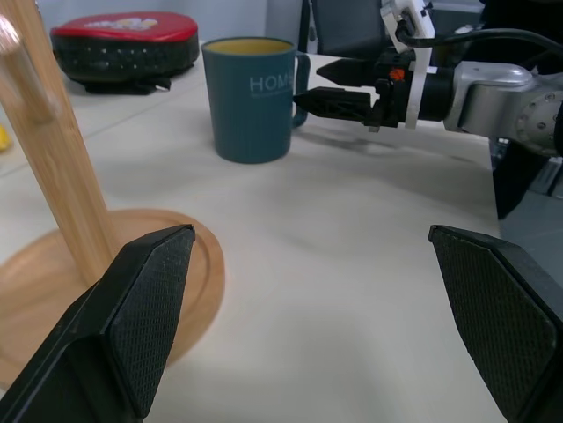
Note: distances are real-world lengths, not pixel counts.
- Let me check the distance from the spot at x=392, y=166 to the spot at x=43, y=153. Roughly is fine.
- 28 cm
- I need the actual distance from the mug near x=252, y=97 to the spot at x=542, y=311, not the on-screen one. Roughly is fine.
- 26 cm
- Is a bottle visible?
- no
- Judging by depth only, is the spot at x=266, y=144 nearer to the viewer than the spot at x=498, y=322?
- no
